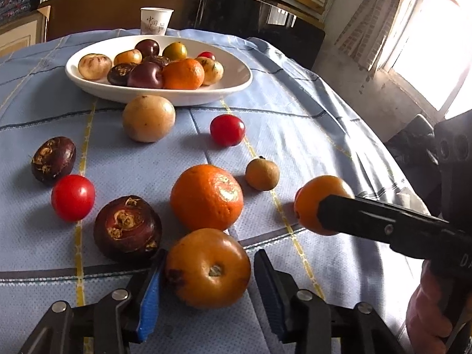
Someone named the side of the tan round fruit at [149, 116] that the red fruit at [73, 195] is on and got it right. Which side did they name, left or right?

Left.

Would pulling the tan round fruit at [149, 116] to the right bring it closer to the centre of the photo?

Yes.

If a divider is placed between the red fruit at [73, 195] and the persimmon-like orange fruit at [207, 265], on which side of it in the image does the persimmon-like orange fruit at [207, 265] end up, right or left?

Right.

